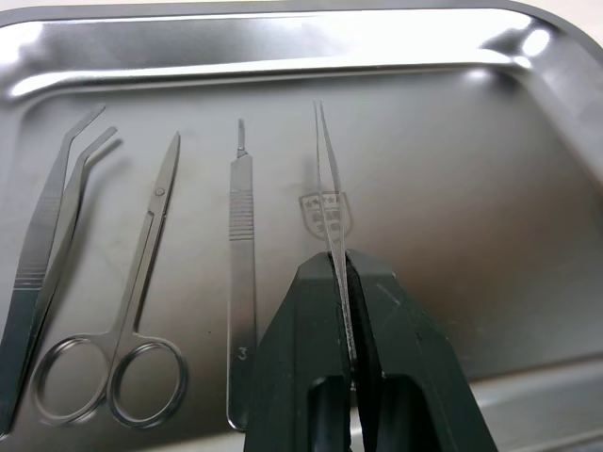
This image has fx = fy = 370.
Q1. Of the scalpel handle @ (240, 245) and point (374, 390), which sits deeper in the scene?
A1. The scalpel handle @ (240, 245).

